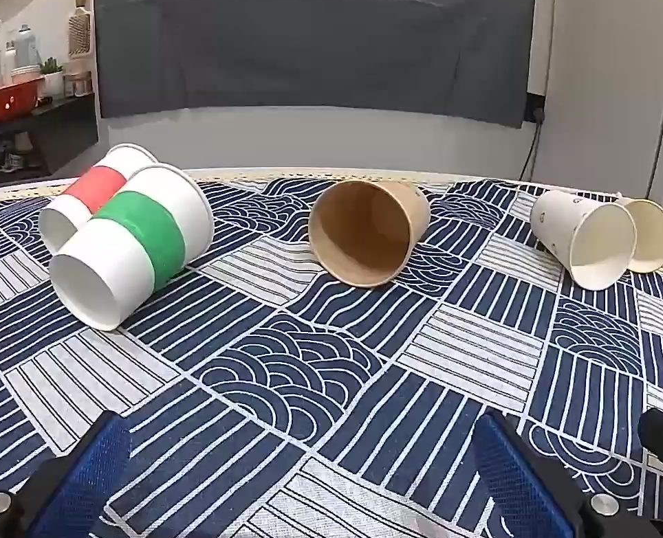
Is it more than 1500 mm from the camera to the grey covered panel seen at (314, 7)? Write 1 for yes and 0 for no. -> 0
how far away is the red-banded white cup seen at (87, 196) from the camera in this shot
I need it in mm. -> It's 254 mm away.
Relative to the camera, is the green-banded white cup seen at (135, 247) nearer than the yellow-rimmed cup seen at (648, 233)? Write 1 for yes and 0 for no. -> 1
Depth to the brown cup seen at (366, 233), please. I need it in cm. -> 30.7 cm from the camera.
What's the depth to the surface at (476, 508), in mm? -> 140 mm, roughly.
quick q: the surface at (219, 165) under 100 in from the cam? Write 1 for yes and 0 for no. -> 1
